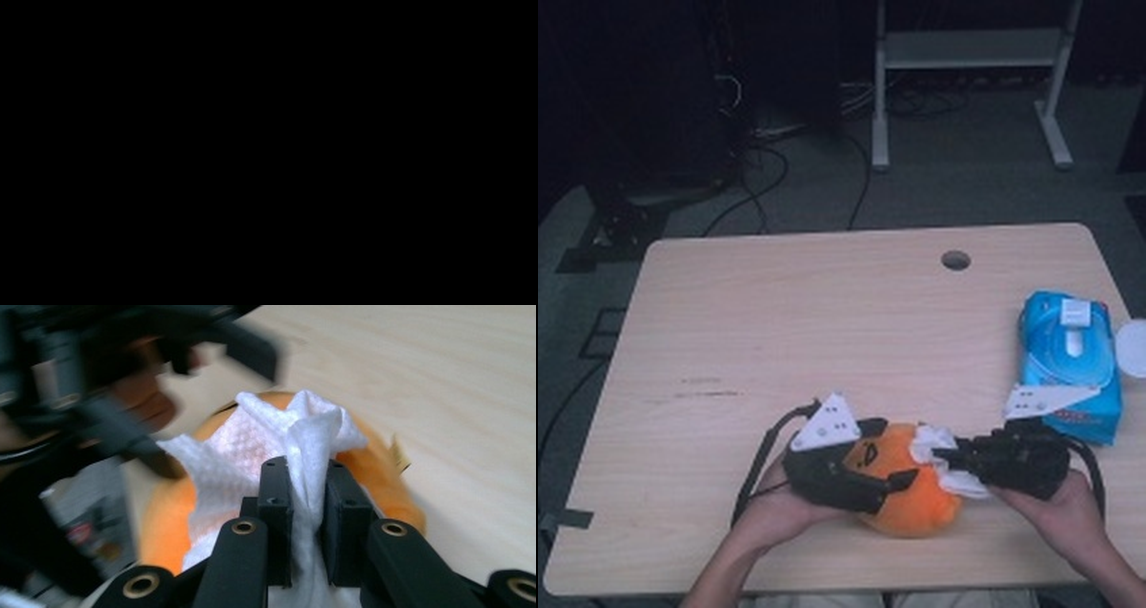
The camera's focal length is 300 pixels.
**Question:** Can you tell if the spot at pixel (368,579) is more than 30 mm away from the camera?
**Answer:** Yes

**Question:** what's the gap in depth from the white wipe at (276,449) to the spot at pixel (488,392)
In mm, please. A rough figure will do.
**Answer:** Depth difference is 100 mm.

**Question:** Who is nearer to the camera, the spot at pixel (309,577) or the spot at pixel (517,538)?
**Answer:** The spot at pixel (309,577), by the look of it.

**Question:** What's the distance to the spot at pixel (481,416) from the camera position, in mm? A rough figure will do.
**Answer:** I'd say 210 mm.

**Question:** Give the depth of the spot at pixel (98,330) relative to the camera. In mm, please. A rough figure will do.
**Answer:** That's 148 mm.

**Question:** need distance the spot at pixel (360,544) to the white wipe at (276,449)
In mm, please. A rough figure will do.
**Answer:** Estimated: 59 mm.

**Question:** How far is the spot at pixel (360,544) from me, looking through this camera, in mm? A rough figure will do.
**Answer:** Approximately 73 mm.

